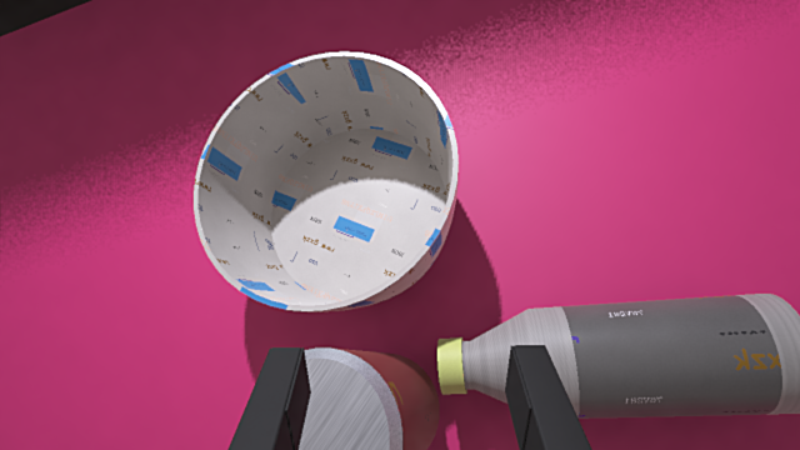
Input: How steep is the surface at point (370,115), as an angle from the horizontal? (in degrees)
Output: 79
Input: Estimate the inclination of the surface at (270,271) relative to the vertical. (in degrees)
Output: 10
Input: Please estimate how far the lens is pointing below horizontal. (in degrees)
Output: 69
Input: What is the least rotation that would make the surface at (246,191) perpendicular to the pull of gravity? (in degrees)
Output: 80
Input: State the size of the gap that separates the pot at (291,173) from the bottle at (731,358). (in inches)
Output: 1.4
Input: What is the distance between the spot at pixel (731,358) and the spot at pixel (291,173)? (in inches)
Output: 11.2
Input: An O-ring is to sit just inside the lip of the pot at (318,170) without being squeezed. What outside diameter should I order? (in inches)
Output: 5.9
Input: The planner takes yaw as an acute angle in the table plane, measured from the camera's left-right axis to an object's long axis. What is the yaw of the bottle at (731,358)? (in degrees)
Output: 2
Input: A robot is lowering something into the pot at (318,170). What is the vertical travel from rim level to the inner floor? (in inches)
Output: 2.8
